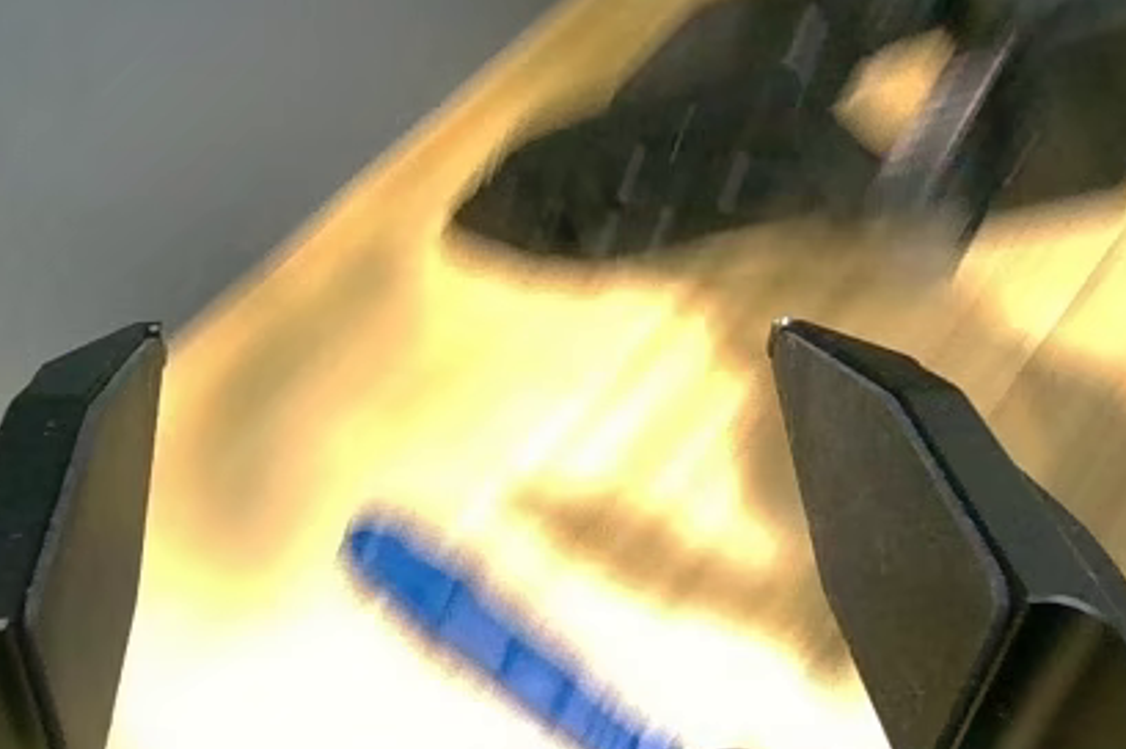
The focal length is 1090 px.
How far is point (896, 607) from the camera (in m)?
0.100
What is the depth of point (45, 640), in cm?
8.3
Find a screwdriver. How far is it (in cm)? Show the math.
Position in the image: (494, 645)
Opposite edges: (487, 681), (533, 626)
Size in the image = sqrt((533 - 487)^2 + (681 - 626)^2) = 72 px
True size ≈ 1.6 cm
Distance = focal length * true size / size in the image = 1090 * 1.6 / 72 = 24.2 cm
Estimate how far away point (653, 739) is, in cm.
22.3
